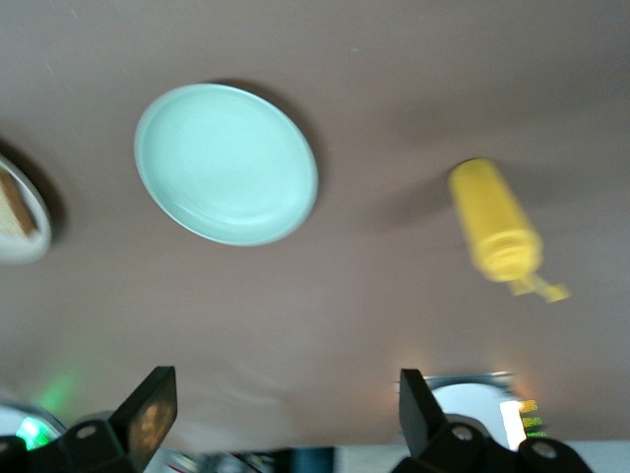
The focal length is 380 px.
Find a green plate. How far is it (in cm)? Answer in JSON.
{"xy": [226, 165], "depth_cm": 44.0}
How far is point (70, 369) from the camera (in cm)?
76.9
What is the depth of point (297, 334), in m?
0.632
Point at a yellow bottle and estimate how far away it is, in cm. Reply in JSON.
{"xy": [504, 241], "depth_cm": 30.1}
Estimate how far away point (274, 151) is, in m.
0.423
